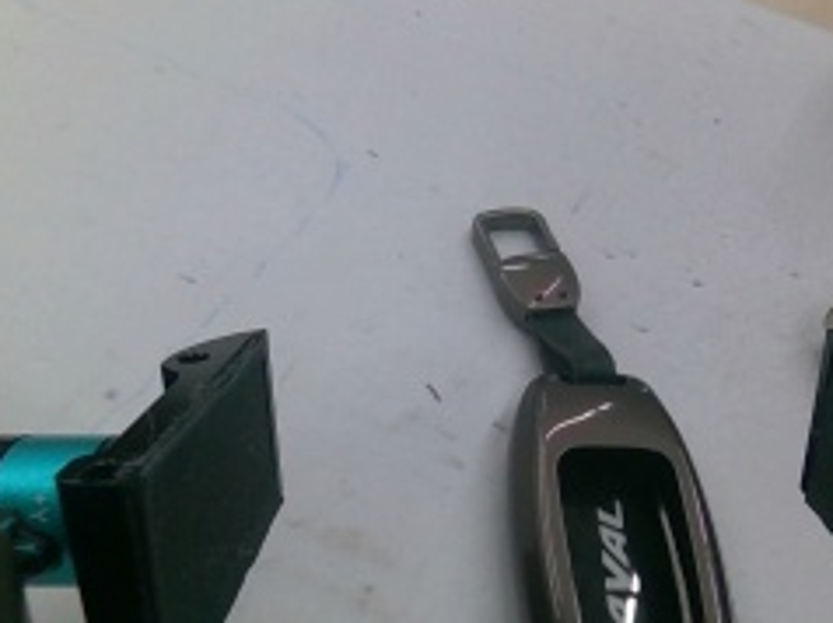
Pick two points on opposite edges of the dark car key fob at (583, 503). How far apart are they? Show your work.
Real size ~ 3.6 cm
Edges: (517, 514), (697, 487)
Apparent size = sqrt((697 - 517)**2 + (514 - 487)**2) = 182 px
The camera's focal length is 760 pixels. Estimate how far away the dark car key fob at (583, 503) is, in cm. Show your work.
Distance = focal length * real size / apparent size = 760 * 3.6 / 182 = 15.0 cm
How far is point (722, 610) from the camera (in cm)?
13.7
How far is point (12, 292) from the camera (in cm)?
18.3
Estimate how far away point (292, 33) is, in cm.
27.4
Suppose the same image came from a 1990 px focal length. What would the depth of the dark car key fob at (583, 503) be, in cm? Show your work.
Distance = focal length * real size / apparent size = 1990 * 3.6 / 182 = 39.4 cm
